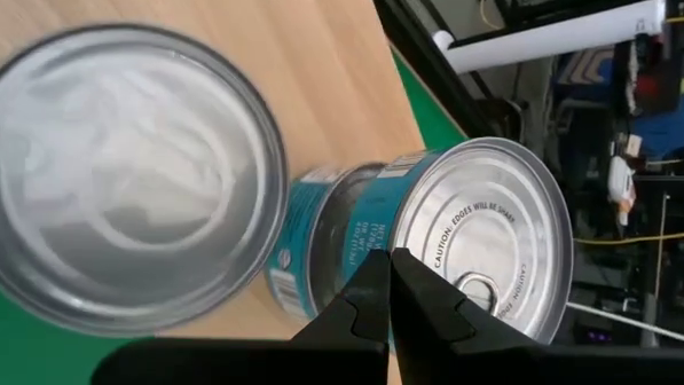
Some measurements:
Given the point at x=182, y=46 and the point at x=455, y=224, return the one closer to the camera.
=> The point at x=182, y=46, I think.
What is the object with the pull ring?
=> A tin can
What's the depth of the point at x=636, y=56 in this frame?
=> 174.0 centimetres from the camera.
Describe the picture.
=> A black gripper is at a teal-labelled can with a pull-ring lid, with two more metal cans nearby, a wooden surface, some green areas and a cluttered dark background.
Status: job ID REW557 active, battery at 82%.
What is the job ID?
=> The job ID is REW557.
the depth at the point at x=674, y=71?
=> 189.4 centimetres or so.
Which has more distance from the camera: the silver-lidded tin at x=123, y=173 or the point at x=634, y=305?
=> Looks like the point at x=634, y=305.
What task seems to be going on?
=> Gripping or stacking cans
